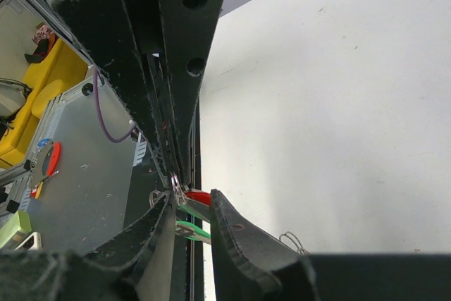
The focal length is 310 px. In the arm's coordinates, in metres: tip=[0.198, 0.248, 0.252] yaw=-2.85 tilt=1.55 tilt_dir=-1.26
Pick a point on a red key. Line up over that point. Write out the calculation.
Red key: at (199, 197)
Where the gripper would land: (315, 299)
Gap right in the picture ≈ -0.008 m
Gap up in the picture ≈ 0.014 m
Picture right, in the arm's axes = (cos(yaw), sin(yaw)) = (cos(-2.85), sin(-2.85)) = (-0.958, -0.287)
Picture up, in the arm's axes = (-sin(yaw), cos(yaw)) = (0.287, -0.958)
Move = gap right × picture right + gap up × picture up = -0.008 × (-0.958, -0.287) + 0.014 × (0.287, -0.958) = (0.012, -0.011) m
Target = tip + move = (0.198, 0.248) + (0.012, -0.011) = (0.210, 0.237) m
Length of the move = √(0.012² + (-0.011)²) = 0.016 m
Lined up to begin with (within 0.02 m)? 0.016 < 0.02, so yes
